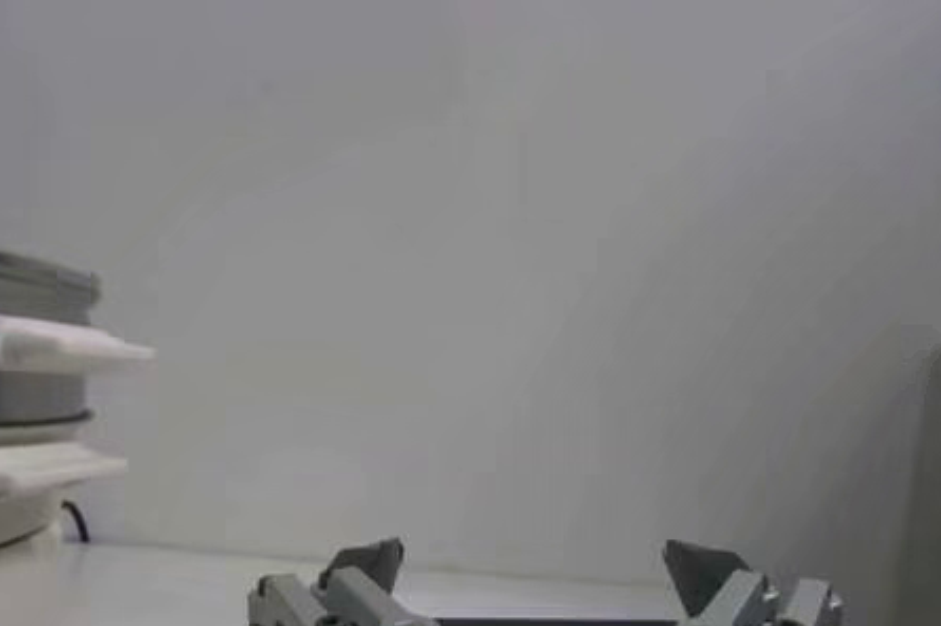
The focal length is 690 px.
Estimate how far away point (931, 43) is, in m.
0.759
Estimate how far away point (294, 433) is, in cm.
68.6
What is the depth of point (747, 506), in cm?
75.0
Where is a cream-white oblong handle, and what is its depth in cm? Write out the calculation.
Position in the image: (5, 342)
Edge pixels: (50, 372), (56, 322)
Size in the image = √((56 − 50)² + (372 − 322)²) = 50 px
Real size ≈ 2.3 cm
Depth = focal length × real size ÷ size in the image = 690 × 2.3 ÷ 50 = 31.7 cm
